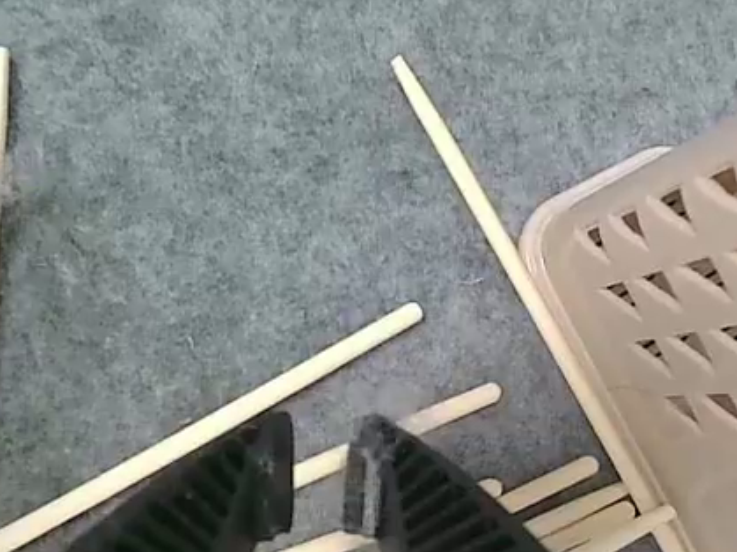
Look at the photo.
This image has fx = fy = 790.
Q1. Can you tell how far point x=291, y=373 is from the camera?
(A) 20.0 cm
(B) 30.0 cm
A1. (A) 20.0 cm

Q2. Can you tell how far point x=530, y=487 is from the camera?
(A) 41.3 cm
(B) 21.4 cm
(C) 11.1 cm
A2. (B) 21.4 cm

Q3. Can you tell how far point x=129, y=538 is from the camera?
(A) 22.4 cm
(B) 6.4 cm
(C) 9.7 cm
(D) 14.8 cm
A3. (C) 9.7 cm

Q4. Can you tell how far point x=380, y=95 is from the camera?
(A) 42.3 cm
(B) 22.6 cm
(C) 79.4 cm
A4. (B) 22.6 cm

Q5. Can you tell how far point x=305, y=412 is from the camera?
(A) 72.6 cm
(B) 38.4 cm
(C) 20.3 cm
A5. (C) 20.3 cm

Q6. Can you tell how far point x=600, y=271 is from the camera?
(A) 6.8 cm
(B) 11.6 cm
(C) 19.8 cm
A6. (C) 19.8 cm

